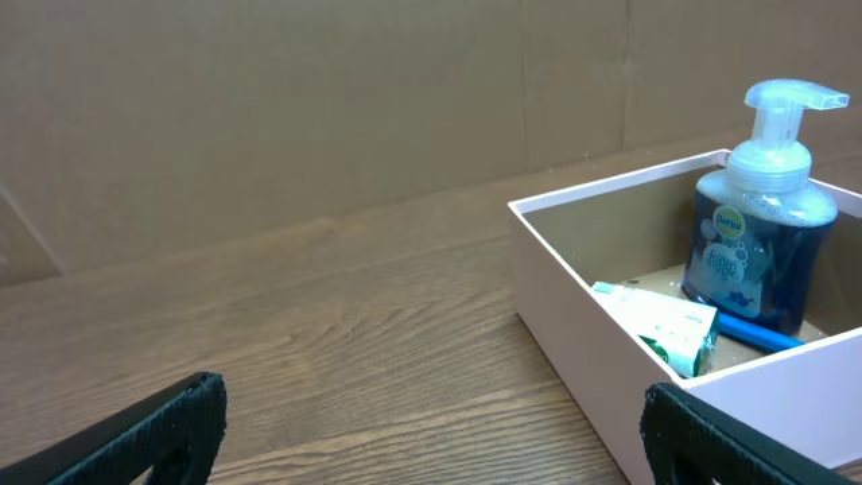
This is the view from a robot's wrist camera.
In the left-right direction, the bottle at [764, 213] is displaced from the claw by 8.1 inches to the right.
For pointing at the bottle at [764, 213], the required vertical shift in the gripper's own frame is down.
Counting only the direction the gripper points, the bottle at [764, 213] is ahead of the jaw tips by 7.1 inches.
